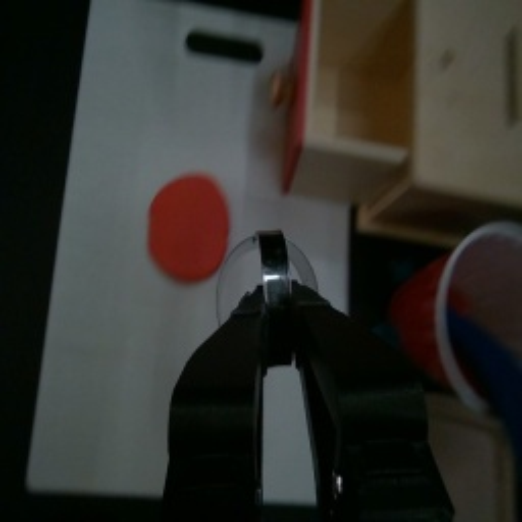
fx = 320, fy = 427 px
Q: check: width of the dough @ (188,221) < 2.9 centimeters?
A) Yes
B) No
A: B
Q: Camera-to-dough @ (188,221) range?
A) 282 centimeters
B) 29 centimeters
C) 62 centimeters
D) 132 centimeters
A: B
